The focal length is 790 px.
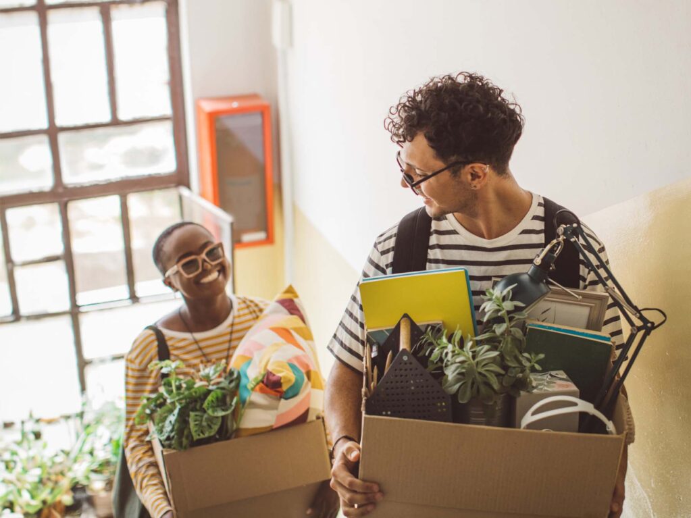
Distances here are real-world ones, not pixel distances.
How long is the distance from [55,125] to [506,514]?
3.51 meters

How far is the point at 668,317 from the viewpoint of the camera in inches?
57.4

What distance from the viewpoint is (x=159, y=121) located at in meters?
4.23

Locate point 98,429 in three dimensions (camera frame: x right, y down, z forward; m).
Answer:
(-1.30, 0.90, 4.16)

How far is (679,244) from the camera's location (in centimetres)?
141

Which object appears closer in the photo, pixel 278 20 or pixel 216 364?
pixel 216 364

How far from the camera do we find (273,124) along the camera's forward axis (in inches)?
167

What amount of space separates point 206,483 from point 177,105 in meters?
2.86

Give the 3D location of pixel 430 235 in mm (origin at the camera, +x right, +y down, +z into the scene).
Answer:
(157, -44, 1453)

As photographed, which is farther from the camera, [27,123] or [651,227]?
[27,123]

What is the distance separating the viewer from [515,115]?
1.37 meters

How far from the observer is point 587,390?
4.07ft

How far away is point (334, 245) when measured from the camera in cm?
352

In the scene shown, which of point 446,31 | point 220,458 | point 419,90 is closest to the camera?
point 419,90

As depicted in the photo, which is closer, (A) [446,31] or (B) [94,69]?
(A) [446,31]

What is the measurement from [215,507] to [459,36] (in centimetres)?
139

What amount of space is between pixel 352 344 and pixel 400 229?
0.24 m

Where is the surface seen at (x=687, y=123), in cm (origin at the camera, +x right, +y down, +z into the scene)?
(59, -23, 136)

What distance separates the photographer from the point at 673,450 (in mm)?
1487

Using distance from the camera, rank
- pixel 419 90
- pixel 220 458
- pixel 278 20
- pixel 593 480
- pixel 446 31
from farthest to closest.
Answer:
pixel 278 20, pixel 446 31, pixel 220 458, pixel 419 90, pixel 593 480

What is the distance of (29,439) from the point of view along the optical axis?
4036 millimetres

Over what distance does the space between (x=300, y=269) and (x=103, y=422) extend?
131 centimetres

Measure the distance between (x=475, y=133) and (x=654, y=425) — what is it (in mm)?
693
